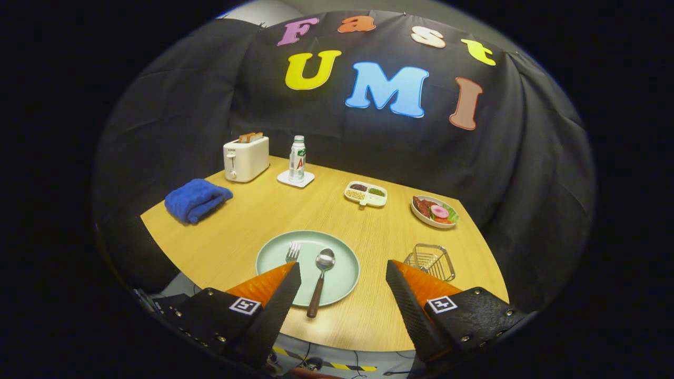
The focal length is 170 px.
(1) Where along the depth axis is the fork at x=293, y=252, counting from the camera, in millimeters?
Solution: 338 millimeters.
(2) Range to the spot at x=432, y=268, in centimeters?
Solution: 33.9 centimeters.
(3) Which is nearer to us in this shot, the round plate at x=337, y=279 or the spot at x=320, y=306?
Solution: The spot at x=320, y=306.
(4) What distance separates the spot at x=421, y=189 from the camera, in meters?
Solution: 0.773 meters.
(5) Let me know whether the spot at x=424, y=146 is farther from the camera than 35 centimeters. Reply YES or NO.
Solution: YES.
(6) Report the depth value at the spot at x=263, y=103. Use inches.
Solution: 31.5 inches.
